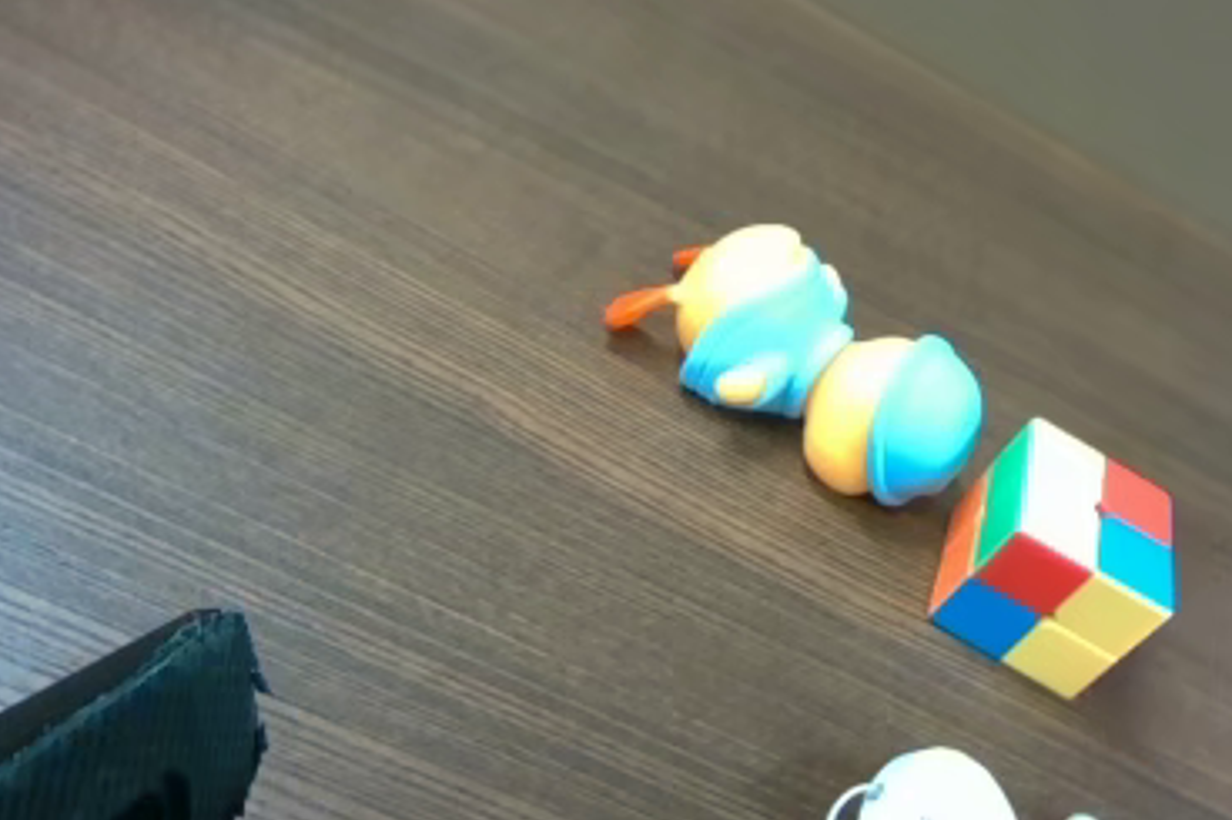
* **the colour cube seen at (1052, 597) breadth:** 6.5 centimetres
